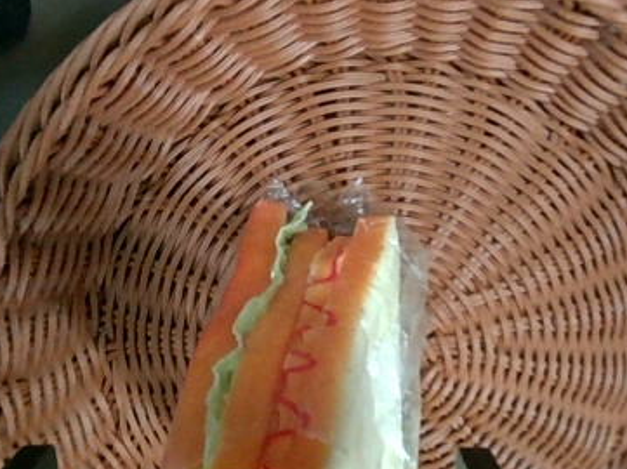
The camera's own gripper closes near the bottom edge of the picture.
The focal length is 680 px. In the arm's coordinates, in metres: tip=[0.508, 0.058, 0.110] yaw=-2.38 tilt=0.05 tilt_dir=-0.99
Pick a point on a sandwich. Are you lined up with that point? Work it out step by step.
Sandwich: pixel (299, 386)
Where the gripper would land: (262, 461)
Error right in the picture ≈ 0.009 m
Error up in the picture ≈ 0.017 m
Picture right, in the arm's axes = (cos(yaw), sin(yaw)) = (cos(-2.38), sin(-2.38)) = (-0.724, -0.690)
Picture up, in the arm's axes = (-sin(yaw), cos(yaw)) = (0.690, -0.724)
Move = error right · picture right + error up · picture up = 0.009 · (-0.724, -0.690) + 0.017 · (0.690, -0.724) = (0.005, -0.019) m
Target = tip + move = (0.508, 0.058) + (0.005, -0.019) = (0.513, 0.039) m
Length of the move = √(0.005² + (-0.019)²) = 0.01965 m
Lined up (within 0.02 m)? 0.01965 < 0.02, so yes
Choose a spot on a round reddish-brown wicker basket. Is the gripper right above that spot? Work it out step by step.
Round reddish-brown wicker basket: pixel (619, 167)
Where the gripper would land: (262, 461)
Error right in the picture ≈ 0.129 m
Error up in the picture ≈ 0.069 m
Picture right, in the arm's axes = (cos(yaw), sin(yaw)) = (cos(-2.38), sin(-2.38)) = (-0.724, -0.690)
Picture up, in the arm's axes = (-sin(yaw), cos(yaw)) = (0.690, -0.724)
Move = error right · picture right + error up · picture up = 0.129 · (-0.724, -0.690) + 0.069 · (0.690, -0.724) = (-0.046, -0.139) m
Target = tip + move = (0.508, 0.058) + (-0.046, -0.139) = (0.462, -0.081) m
Length of the move = √((-0.046)² + (-0.139)²) = 0.146 m
Lined up (within 0.02 m)? 0.146 ≥ 0.02, so no
